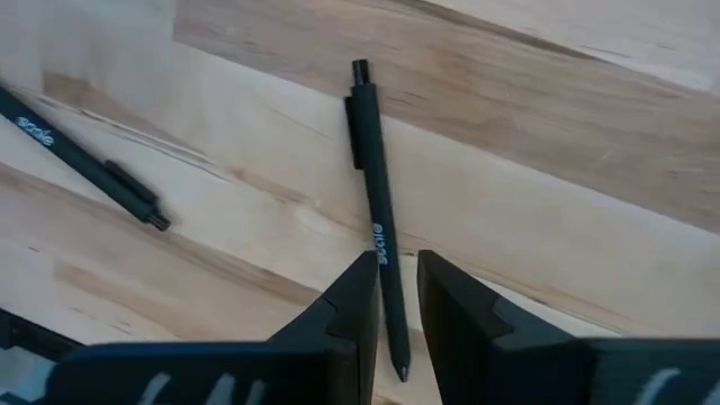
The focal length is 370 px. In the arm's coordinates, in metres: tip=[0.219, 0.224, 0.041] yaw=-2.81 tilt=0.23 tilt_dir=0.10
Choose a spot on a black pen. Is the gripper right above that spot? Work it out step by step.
Black pen: pixel (377, 214)
Where the gripper would land: (419, 208)
Error right in the image ~ -0.017 m
Error up in the image ~ 0.000 m
Image right, in the arm's axes = (cos(yaw), sin(yaw)) = (cos(-2.81), sin(-2.81)) = (-0.946, -0.326)
Image up, in the arm's axes = (-sin(yaw), cos(yaw)) = (0.326, -0.946)
Move = error right * image right + error up * image up = -0.017 * (-0.946, -0.326) + 0.000 * (0.326, -0.946) = (0.016, 0.006) m
New position = tip + move = (0.219, 0.224) + (0.016, 0.006) = (0.235, 0.230) m
Length of the move = sqrt(0.016**2 + 0.006**2) = 0.017 m
Lined up (within 0.02 m)? 0.017 < 0.02, so yes
